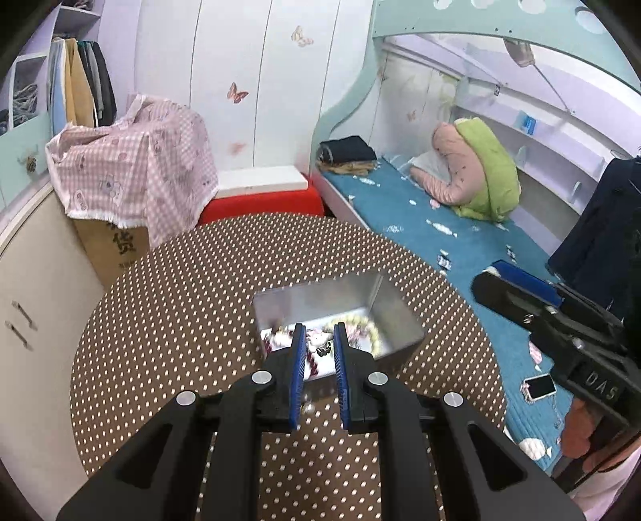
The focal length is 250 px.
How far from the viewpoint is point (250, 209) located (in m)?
1.264

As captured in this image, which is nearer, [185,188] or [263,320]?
[263,320]

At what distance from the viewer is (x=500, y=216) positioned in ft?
3.915

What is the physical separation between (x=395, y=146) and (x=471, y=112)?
71.6cm

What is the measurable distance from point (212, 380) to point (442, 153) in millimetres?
1590

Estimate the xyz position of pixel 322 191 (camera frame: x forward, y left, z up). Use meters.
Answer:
(1.471, -0.004, 0.476)

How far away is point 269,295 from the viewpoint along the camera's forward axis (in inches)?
9.25

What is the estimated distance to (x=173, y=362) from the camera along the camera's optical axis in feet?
0.739

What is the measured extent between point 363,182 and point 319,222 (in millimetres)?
1017

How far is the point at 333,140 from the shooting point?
1425 millimetres

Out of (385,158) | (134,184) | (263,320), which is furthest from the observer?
(385,158)

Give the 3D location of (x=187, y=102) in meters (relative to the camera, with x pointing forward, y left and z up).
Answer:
(1.020, 0.766, 0.949)

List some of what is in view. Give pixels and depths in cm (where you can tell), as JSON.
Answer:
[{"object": "round table", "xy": [180, 289], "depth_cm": 30.0}, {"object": "small white-and-pink charm", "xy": [317, 342]}, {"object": "blue bed", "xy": [440, 225], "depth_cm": 111.2}, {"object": "open metal tin", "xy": [394, 317], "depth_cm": 25.4}, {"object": "phone", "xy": [540, 387]}, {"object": "white cabinet", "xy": [36, 281]}]

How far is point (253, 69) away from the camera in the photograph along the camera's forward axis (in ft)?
3.382

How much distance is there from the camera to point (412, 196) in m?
1.303

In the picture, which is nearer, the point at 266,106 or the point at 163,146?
the point at 163,146

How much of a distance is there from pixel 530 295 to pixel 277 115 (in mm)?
1575

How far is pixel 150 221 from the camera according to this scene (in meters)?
0.656
